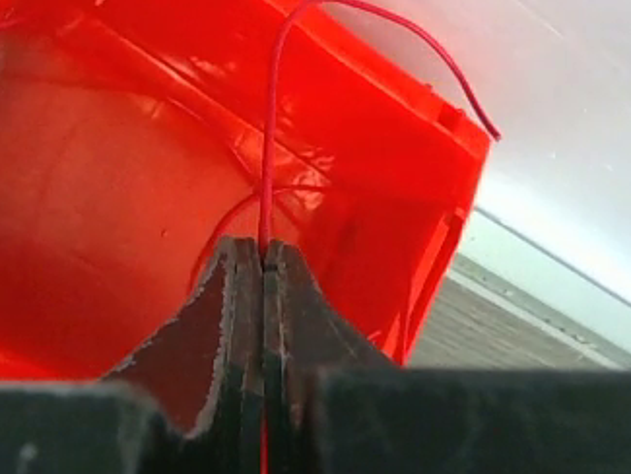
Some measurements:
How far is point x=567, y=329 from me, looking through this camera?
35.7 cm
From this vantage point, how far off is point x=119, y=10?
22.3 cm
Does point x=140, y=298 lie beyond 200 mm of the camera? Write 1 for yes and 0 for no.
1
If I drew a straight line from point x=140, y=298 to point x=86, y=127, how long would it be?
5.8 cm
